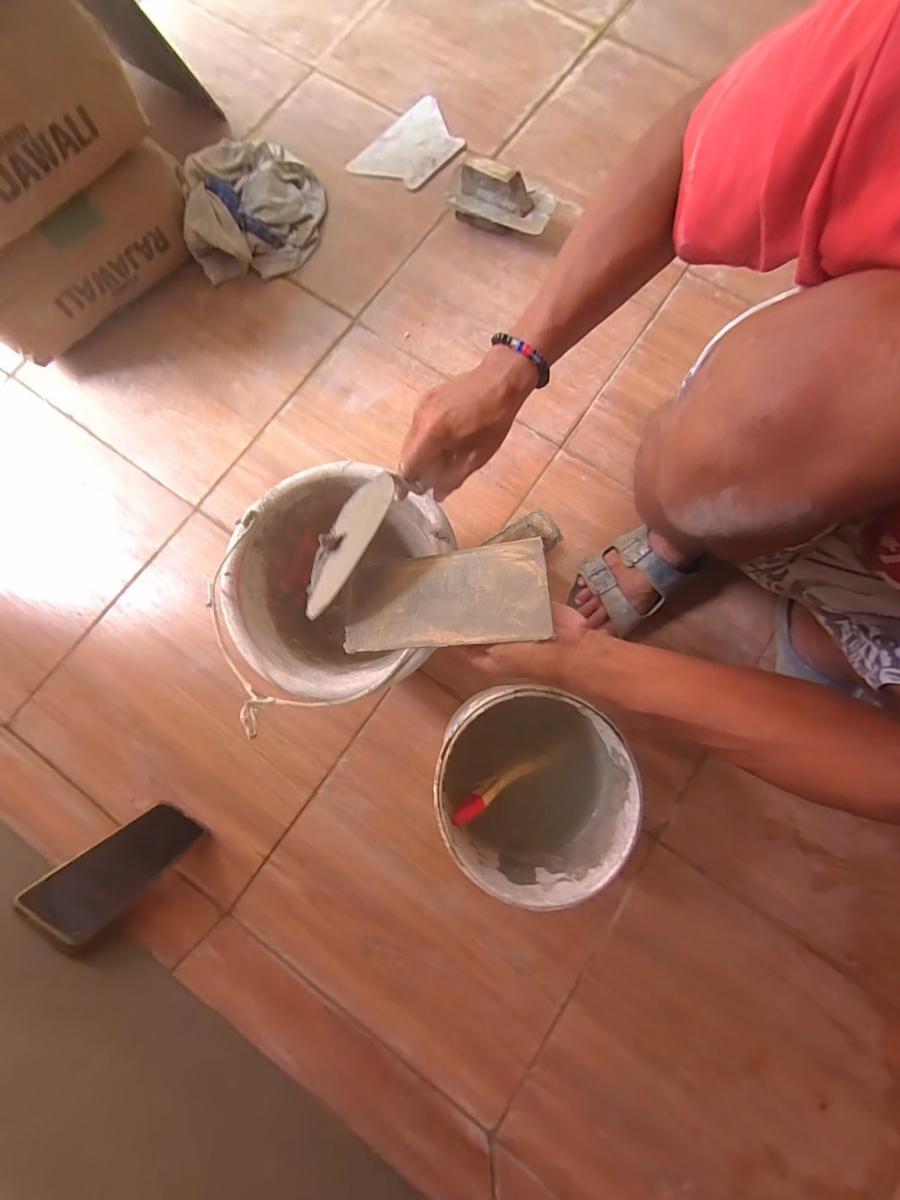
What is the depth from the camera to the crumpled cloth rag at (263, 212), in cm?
65.0
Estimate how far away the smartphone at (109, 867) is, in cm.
44.7
